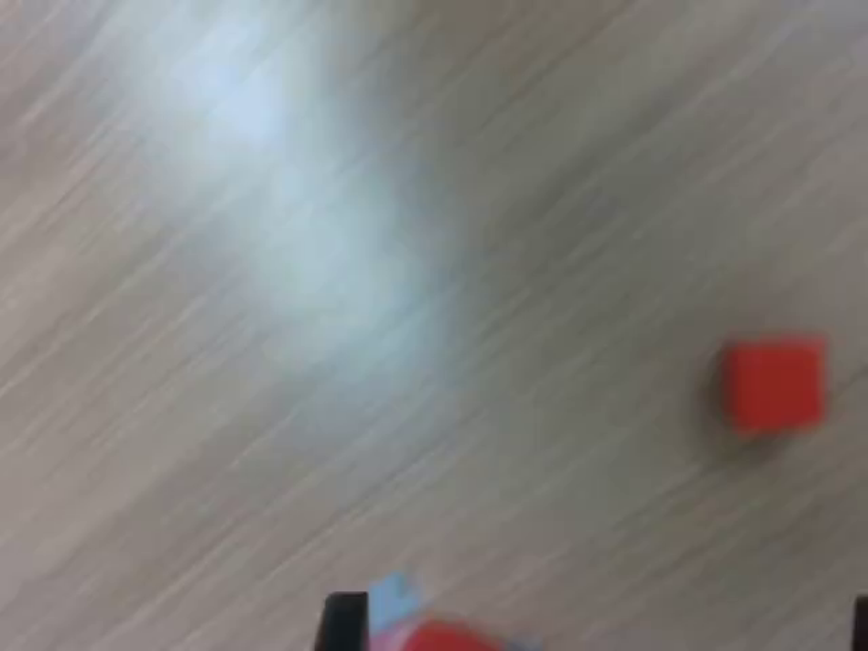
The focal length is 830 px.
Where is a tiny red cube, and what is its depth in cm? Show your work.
Pixel: (773, 376)
Opposite edges: (775, 338), (775, 431)
Size in the image = 431 - 338 = 93 px
Actual size ≈ 2.9 cm
Distance = focal length · actual size / size in the image = 830 · 2.9 / 93 = 25.9 cm
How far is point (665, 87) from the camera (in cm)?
28.7
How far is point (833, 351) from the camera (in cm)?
28.2
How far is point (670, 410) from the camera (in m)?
0.29
